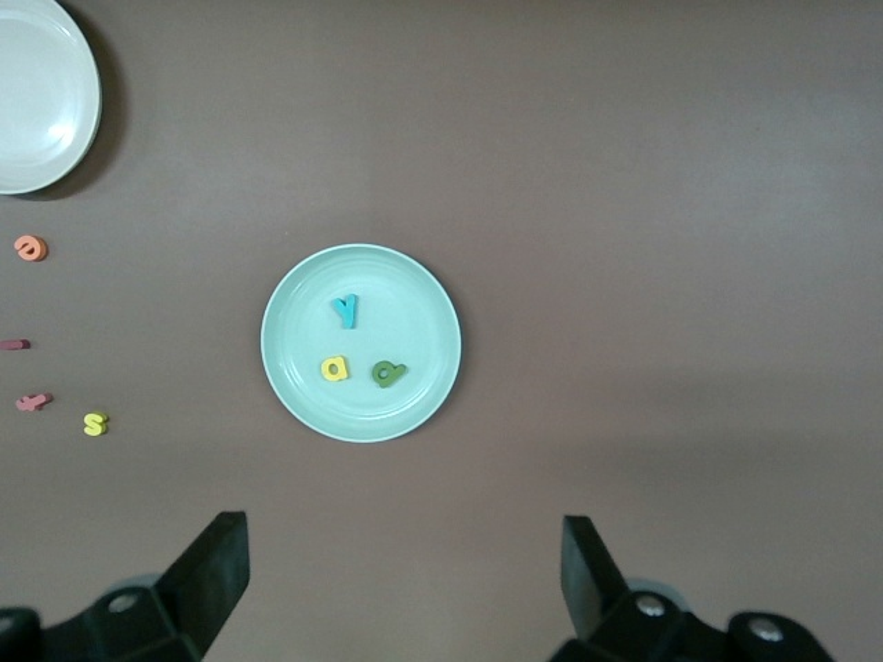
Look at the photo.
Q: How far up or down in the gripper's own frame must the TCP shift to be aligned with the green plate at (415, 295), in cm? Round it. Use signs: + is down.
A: -5
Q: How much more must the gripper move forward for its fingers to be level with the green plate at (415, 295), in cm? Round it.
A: 38
